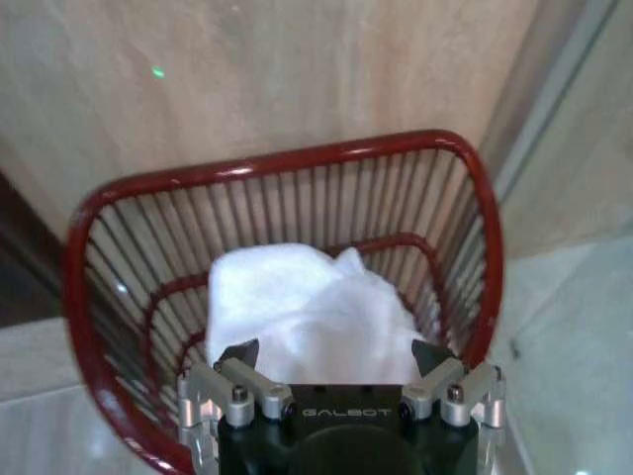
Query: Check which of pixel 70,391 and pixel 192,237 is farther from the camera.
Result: That would be pixel 70,391.
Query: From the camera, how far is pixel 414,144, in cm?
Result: Maybe 35.2 centimetres.
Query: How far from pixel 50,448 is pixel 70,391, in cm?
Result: roughly 7.8 centimetres
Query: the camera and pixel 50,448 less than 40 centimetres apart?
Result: no
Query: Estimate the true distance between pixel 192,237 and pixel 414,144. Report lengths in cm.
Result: Around 25.3 centimetres.
